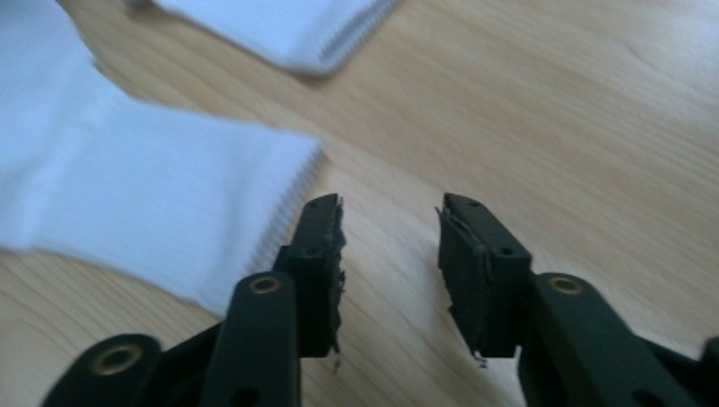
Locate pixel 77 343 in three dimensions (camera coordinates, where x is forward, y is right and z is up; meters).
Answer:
(0.130, -0.100, -0.050)

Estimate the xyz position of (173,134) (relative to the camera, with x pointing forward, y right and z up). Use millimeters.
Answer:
(155, -78, 29)

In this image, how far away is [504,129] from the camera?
0.14 m

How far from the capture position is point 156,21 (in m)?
0.20

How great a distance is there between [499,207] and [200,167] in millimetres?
114

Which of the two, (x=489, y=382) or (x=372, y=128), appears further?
(x=372, y=128)

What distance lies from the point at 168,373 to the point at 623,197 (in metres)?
0.14

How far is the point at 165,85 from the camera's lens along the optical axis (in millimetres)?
175

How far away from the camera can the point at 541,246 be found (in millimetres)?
122

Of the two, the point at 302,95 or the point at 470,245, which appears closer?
the point at 470,245

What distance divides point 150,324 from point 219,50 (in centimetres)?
12.9

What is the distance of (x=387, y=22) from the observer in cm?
17.3

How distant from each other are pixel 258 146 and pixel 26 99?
137 millimetres

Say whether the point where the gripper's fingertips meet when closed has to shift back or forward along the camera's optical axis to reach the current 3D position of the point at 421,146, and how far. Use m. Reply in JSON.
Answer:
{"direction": "forward", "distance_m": 0.031}

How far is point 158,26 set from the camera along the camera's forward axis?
0.19m

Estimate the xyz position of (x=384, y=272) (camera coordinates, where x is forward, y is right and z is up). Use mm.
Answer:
(126, 9, -24)

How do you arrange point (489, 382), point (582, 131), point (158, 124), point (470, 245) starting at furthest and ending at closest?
point (158, 124)
point (582, 131)
point (489, 382)
point (470, 245)

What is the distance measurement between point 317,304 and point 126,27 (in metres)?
0.20

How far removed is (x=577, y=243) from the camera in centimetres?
12.1

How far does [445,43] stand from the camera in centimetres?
16.3

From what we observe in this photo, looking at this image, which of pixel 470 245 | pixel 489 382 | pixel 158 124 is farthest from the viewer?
pixel 158 124

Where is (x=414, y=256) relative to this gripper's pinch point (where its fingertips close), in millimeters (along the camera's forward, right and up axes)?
(14, 10, -12)

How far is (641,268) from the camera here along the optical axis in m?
0.12

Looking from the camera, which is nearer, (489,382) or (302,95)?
(489,382)

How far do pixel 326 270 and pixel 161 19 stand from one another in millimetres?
193

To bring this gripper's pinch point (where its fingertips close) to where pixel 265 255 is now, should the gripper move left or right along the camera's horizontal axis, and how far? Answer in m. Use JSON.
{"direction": "left", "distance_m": 0.041}

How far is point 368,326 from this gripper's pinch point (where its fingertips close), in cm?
3.5
